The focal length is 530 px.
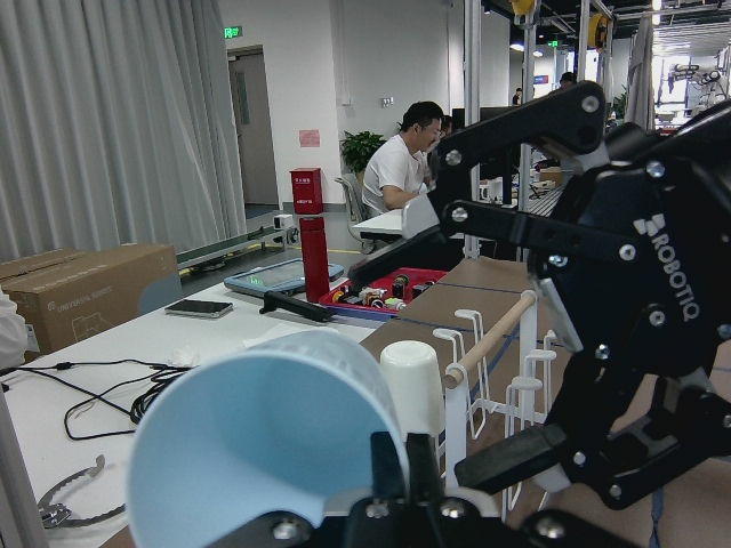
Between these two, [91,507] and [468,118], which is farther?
[468,118]

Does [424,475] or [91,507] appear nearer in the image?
[424,475]

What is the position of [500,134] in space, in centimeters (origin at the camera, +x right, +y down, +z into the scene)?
(4.4, -4.8, 17.8)

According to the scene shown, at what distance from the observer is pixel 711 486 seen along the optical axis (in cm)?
55.5

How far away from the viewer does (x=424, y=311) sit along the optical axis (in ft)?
3.53

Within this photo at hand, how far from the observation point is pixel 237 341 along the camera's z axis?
115.9cm

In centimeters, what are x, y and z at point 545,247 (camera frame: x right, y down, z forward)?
(5.9, -1.0, 17.7)

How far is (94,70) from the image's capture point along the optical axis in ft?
11.54

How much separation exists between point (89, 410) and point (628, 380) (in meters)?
0.94

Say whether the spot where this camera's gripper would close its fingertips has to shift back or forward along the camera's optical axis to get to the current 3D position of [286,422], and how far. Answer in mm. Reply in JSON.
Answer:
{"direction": "forward", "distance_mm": 53}

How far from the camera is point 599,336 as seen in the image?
185 mm

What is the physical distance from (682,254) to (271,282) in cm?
131.2

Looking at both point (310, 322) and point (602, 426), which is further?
point (310, 322)

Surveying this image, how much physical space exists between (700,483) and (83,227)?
3.77 meters

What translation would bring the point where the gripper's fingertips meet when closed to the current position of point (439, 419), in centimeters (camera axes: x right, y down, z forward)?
(5.9, 8.7, 37.4)

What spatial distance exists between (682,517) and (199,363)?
0.85 meters

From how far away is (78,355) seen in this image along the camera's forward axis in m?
1.13

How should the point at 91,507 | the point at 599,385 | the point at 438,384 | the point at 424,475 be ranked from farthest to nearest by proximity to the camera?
1. the point at 91,507
2. the point at 438,384
3. the point at 599,385
4. the point at 424,475

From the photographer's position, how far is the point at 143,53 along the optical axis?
3781 millimetres

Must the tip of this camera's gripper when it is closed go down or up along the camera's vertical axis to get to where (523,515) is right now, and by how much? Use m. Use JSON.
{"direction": "down", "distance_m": 0.182}

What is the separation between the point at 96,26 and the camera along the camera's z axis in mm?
3465

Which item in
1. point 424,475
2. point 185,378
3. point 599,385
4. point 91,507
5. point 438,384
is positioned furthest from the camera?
point 91,507

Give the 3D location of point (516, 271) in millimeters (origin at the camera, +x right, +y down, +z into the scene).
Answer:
(362, -12, 1292)

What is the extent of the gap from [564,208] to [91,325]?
2944 millimetres

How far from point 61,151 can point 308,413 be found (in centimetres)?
376.9

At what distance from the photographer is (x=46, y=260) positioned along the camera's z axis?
3017mm

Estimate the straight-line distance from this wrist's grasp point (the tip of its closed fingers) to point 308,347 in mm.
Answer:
47
